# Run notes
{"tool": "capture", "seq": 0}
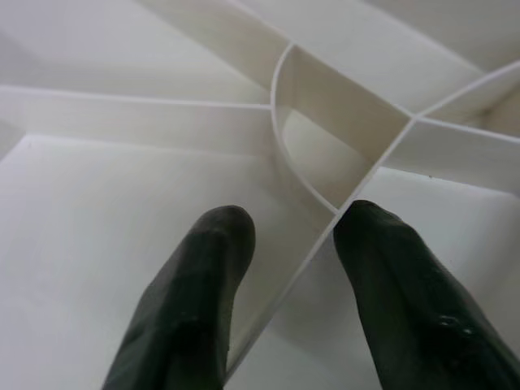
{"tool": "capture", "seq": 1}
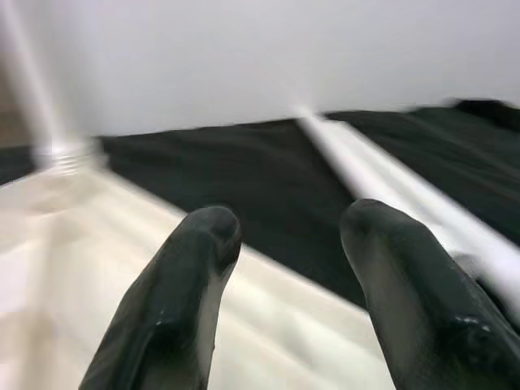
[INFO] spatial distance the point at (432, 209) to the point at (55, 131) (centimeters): 45.4
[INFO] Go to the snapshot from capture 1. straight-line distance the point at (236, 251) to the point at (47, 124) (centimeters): 43.0
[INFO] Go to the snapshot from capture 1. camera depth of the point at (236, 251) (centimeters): 9.2
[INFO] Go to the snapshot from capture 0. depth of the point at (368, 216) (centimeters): 8.4
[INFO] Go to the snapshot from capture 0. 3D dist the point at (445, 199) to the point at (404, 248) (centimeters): 5.9
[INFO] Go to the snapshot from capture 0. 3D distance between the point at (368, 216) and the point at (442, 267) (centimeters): 2.2
